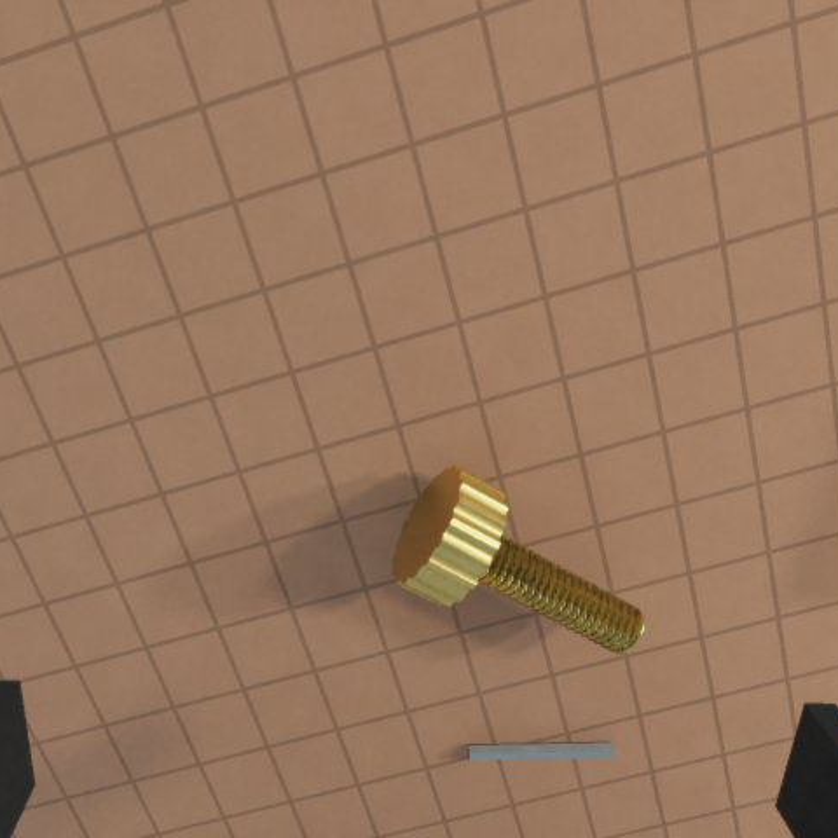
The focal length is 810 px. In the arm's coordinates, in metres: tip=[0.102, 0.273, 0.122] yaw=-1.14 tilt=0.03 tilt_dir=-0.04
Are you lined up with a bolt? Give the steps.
Bolt: pixel (465, 545)
Where the gripper would land: (381, 501)
Error right in the picture ≈ 0.016 m
Error up in the picture ≈ 0.004 m
Picture right, in the arm's axes = (cos(yaw), sin(yaw)) = (cos(-1.14), sin(-1.14)) = (0.418, -0.909)
Picture up, in the arm's axes = (-sin(yaw), cos(yaw)) = (0.909, 0.418)
Move = error right × picture right + error up × picture up = 0.016 × (0.418, -0.909) + 0.004 × (0.909, 0.418) = (0.010, -0.013) m
Target = tip + move = (0.102, 0.273) + (0.010, -0.013) = (0.112, 0.260) m
Length of the move = √(0.010² + (-0.013)²) = 0.016 m
Lined up (within 0.02 m)? 0.016 < 0.02, so yes
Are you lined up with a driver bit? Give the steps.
Driver bit: pixel (540, 751)
Where the gripper would land: (381, 501)
Error right in the picture ≈ 0.043 m
Error up in the picture ≈ -0.068 m
Picture right, in the arm's axes = (cos(yaw), sin(yaw)) = (cos(-1.14), sin(-1.14)) = (0.418, -0.909)
Picture up, in the arm's axes = (-sin(yaw), cos(yaw)) = (0.909, 0.418)
Move = error right × picture right + error up × picture up = 0.043 × (0.418, -0.909) + (-0.068) × (0.909, 0.418) = (-0.044, -0.068) m
Target = tip + move = (0.102, 0.273) + (-0.044, -0.068) = (0.058, 0.205) m
Length of the move = √((-0.044)² + (-0.068)²) = 0.081 m
Lined up (within 0.02 m)? 0.081 ≥ 0.02, so no
